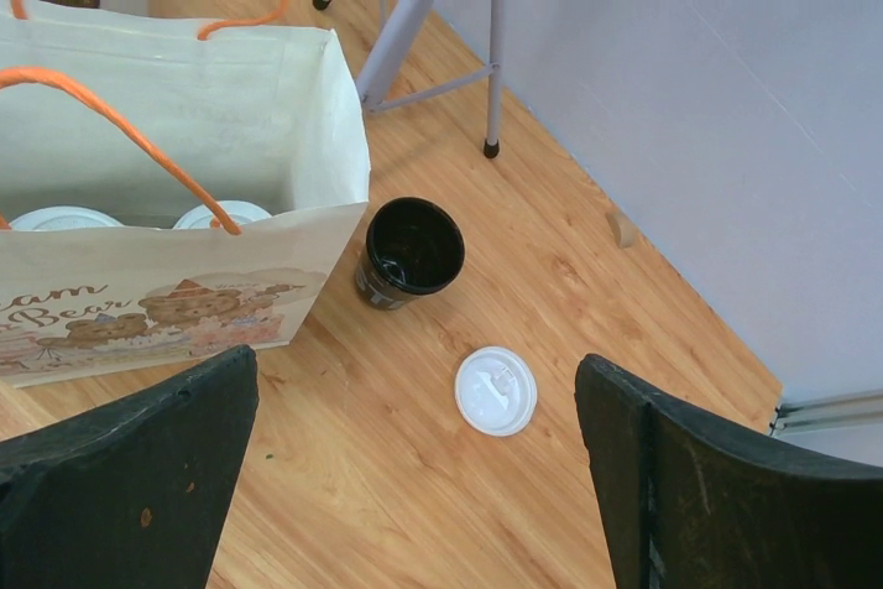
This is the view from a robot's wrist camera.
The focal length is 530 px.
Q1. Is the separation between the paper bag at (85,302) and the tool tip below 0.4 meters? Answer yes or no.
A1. yes

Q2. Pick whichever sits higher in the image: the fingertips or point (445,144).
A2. Point (445,144) is higher in the image.

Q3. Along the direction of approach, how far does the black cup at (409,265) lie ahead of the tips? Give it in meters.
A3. Around 0.285 meters forward.

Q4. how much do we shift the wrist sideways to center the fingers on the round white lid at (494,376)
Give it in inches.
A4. About 2.6 inches right, I think.

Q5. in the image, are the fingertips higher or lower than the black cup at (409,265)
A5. In the image, the fingertips appear lower than the black cup at (409,265).

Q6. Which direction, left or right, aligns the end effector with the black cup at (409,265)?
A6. For the black cup at (409,265), it's left.

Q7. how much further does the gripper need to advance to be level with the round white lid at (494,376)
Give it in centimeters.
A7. About 21.3 centimeters along the axis.

